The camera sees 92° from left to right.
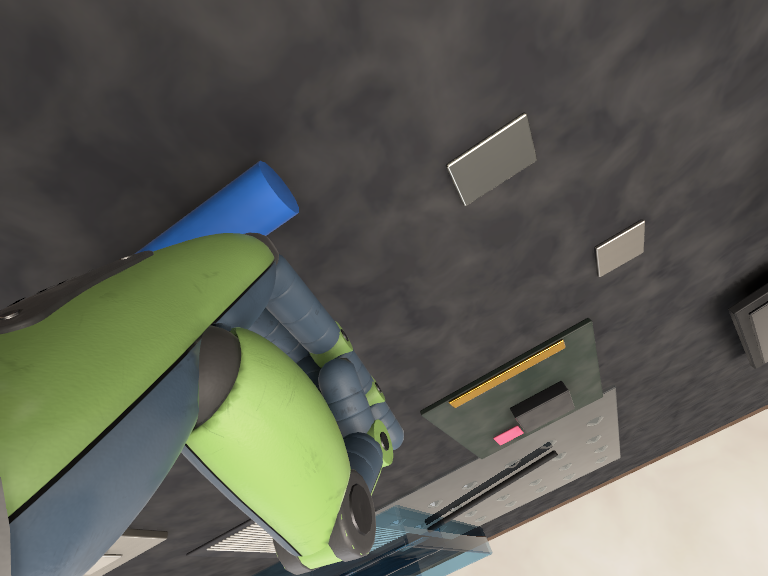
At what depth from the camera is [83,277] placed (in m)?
0.07

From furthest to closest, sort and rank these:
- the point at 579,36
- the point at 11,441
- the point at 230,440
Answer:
the point at 579,36, the point at 230,440, the point at 11,441

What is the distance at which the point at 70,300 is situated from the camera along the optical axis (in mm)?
63

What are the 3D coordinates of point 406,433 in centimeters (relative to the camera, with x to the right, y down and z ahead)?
(3.2, 20.5, 52.3)

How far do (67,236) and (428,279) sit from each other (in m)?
0.24

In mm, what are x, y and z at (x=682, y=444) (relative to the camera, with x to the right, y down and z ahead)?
(980, 514, 1220)

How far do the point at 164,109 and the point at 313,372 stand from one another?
14.7 centimetres

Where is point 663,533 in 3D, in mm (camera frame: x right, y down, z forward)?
(1249, 1097, 1661)

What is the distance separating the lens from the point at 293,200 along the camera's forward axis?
219 mm

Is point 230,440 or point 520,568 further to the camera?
point 520,568

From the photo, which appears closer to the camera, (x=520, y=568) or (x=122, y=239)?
(x=122, y=239)

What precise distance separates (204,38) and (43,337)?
6.65 inches

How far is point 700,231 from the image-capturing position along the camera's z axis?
395mm

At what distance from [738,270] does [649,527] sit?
1806mm

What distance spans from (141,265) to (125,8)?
0.14m

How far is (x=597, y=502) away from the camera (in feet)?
5.99

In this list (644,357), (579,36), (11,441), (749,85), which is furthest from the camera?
(644,357)

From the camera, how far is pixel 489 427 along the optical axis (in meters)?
0.58

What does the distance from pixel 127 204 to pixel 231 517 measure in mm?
514

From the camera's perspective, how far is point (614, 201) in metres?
0.32

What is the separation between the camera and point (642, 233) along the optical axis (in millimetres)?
358

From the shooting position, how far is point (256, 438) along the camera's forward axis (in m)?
0.08

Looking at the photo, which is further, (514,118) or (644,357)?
(644,357)
